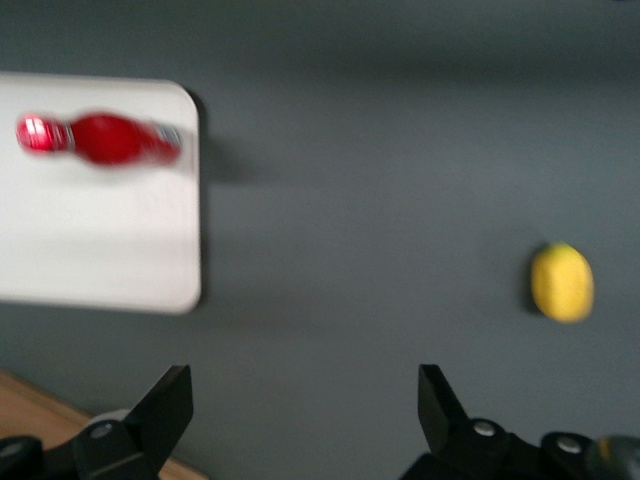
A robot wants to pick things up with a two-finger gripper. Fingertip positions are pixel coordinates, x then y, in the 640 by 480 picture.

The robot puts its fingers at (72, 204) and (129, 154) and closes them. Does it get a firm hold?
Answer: No

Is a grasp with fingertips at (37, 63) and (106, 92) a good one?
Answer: No

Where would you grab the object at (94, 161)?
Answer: [[78, 105], [80, 172]]

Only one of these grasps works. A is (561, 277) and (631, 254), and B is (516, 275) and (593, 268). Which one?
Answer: B

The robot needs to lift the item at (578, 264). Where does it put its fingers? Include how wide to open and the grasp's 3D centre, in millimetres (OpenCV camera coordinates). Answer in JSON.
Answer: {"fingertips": [[515, 281], [593, 287]], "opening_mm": 89, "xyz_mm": [263, 50, 438]}

